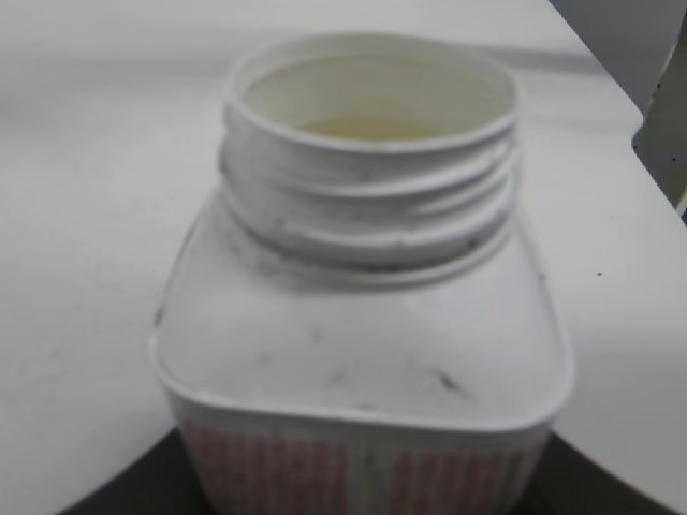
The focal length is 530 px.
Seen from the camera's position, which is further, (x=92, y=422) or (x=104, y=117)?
(x=104, y=117)

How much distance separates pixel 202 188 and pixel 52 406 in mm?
97

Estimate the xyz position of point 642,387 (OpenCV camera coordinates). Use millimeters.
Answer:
(98, 48, 177)

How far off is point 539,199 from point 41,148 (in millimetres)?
213

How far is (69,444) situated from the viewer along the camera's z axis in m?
0.125

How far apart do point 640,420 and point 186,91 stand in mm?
229

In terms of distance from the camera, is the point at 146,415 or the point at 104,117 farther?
the point at 104,117

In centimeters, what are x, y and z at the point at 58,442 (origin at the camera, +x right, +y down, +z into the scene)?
(-6.8, 4.7, 12.5)

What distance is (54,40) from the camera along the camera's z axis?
0.862 ft

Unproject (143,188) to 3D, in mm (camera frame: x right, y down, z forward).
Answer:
(-76, -20, 197)

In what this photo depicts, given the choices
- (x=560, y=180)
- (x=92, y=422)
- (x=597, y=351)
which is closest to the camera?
(x=92, y=422)

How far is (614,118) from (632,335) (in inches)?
7.74

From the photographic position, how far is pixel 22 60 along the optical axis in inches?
9.60

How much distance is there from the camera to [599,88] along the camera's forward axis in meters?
0.374

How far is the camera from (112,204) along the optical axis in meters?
0.187

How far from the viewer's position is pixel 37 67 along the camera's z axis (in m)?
0.243

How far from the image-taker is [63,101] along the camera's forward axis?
0.227 m

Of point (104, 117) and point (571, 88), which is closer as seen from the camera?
point (104, 117)

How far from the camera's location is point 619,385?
0.575 ft

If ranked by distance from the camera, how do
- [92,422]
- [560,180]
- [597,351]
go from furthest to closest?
[560,180] > [597,351] > [92,422]

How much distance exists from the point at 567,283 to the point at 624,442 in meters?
0.065

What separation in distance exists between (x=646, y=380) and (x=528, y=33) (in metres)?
0.337

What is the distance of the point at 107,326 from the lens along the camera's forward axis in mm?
151
